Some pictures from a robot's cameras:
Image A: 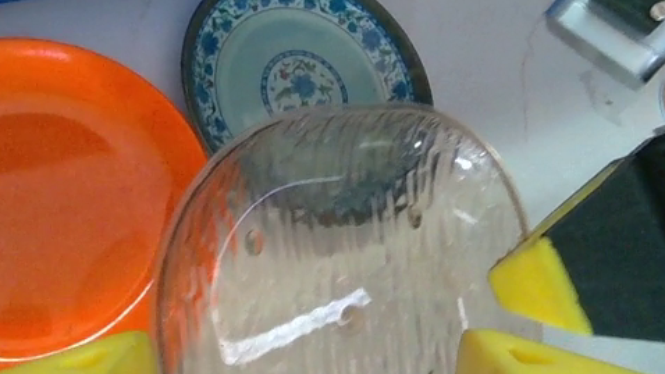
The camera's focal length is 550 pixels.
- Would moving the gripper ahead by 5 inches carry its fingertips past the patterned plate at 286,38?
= No.
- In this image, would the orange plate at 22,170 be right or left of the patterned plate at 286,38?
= left
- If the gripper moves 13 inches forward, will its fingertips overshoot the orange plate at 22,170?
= Yes.
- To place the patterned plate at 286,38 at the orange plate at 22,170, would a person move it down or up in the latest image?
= down
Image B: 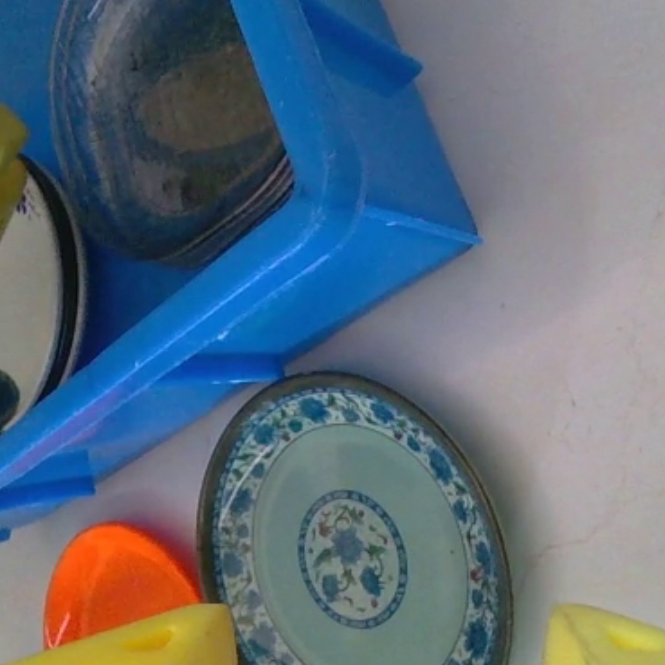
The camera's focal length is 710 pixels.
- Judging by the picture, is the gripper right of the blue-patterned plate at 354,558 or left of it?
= right
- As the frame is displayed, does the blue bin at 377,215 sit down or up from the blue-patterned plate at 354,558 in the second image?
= up
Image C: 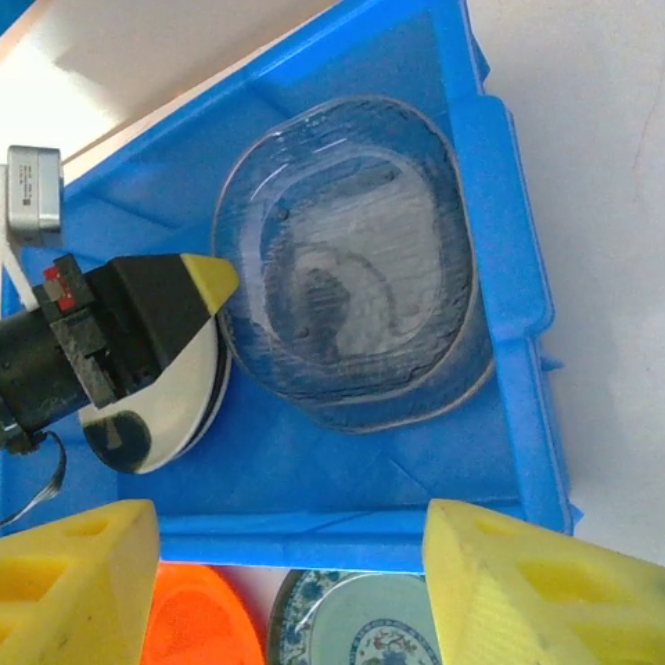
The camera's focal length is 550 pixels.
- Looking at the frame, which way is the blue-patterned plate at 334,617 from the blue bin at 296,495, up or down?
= down
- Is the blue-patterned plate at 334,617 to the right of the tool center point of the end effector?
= Yes.
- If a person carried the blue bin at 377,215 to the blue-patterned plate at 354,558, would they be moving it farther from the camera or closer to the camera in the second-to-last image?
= farther
